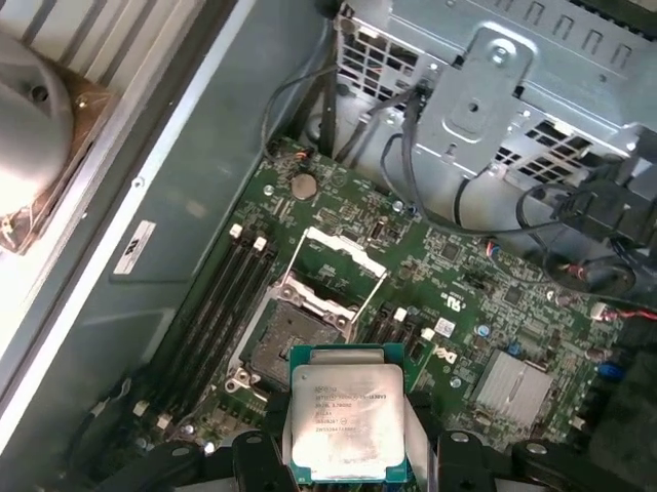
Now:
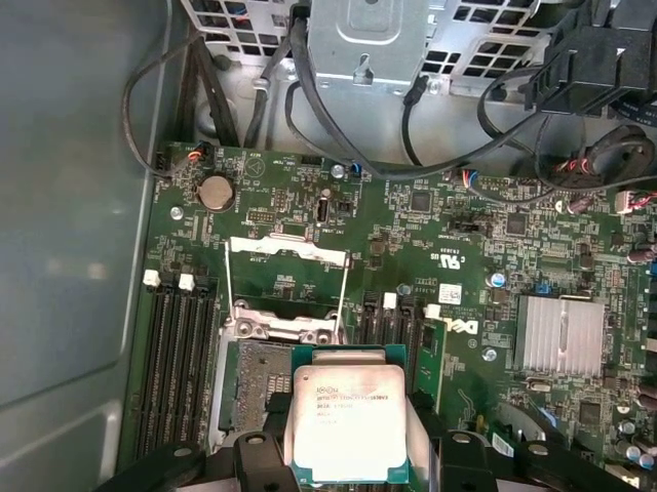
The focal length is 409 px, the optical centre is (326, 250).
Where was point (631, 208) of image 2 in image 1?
[602, 317]
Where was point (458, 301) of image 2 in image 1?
[448, 335]
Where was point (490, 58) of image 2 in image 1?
[541, 168]
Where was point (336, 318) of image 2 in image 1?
[356, 312]
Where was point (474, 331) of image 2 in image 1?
[451, 361]
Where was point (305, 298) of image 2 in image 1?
[338, 289]
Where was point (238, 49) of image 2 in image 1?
[359, 87]
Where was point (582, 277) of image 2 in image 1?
[546, 353]
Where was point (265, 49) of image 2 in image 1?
[380, 95]
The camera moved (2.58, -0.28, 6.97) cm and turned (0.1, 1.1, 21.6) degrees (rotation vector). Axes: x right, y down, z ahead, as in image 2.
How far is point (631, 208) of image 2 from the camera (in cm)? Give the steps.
Same point in image 1: (602, 317)
Lens distortion: small
Corrected for the turn = (602, 317) rotated by (-0.1, -1.1, -21.6) degrees = (596, 213)
Disparity in x = 596 - 631 = -35 px
Pixels from centre = 596 - 326 = 270 px
Depth = (focal length × move right - pixels from centre × move ahead) / disparity = (409 × 2.58 - 270 × 6.97) / (-35) = (1055.22 - 1881.9) / (-35) = -826.68 / (-35) = 23.6 cm
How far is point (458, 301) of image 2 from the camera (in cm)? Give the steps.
Same point in image 1: (448, 335)
Lens distortion: small
Corrected for the turn = (448, 335) rotated by (-0.1, -1.1, -21.6) degrees = (462, 286)
Disparity in y = 286 - 301 = -15 px
Pixels from centre = 286 - 250 = 36 px
Depth = (focal length × move down - pixels from centre × move ahead) / disparity = (409 × (-0.28) - 36 × 6.97) / (-15) = (-114.52 - 250.92) / (-15) = -365.44 / (-15) = 24.4 cm
